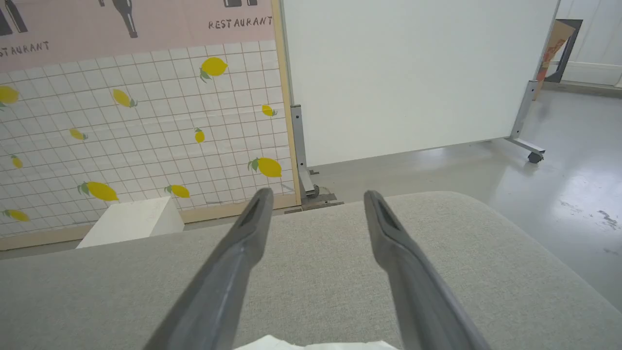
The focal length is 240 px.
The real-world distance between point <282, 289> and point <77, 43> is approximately 81 centimeters.
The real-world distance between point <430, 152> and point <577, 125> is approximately 110 centimeters.
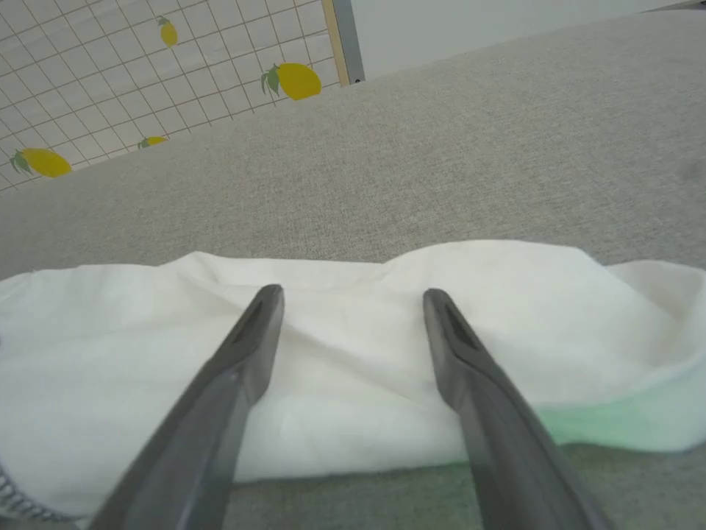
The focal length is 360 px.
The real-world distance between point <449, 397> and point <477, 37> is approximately 104 centimeters.
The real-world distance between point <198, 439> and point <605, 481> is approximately 10 centimeters.
